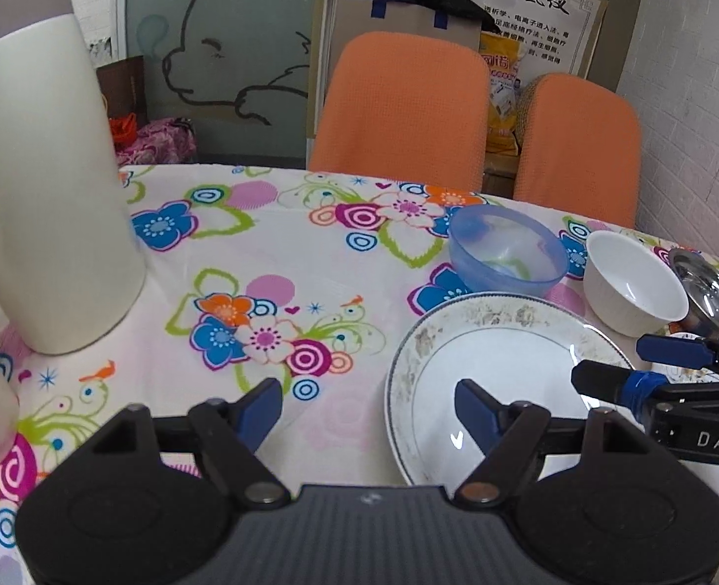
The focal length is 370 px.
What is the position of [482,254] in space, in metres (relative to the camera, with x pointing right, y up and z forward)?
(0.107, 0.033, 0.305)

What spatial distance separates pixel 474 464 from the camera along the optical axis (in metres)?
0.173

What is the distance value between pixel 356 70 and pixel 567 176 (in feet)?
1.783

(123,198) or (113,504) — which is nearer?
(113,504)

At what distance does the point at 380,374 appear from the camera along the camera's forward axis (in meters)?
0.215

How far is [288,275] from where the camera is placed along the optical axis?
27.0 centimetres

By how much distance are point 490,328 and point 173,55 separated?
4.853 feet

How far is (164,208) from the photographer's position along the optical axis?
32.4 cm

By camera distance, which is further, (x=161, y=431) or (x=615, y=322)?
(x=615, y=322)

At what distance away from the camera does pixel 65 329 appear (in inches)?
7.23

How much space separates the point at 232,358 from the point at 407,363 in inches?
4.09

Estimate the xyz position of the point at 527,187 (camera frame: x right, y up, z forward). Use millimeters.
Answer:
(383, 243, 758)

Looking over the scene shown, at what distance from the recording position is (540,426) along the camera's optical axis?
84 mm

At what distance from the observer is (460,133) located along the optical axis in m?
0.693

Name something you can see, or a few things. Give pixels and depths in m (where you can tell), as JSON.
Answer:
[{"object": "white bowl", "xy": [631, 283], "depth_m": 0.288}, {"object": "steel bowl", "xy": [712, 292]}, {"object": "tall white thermos jug", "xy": [42, 189]}, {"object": "translucent blue bowl", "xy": [508, 251], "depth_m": 0.310}]

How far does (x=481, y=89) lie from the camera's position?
0.652 metres

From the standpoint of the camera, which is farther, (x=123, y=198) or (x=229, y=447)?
(x=123, y=198)

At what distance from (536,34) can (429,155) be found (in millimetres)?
732
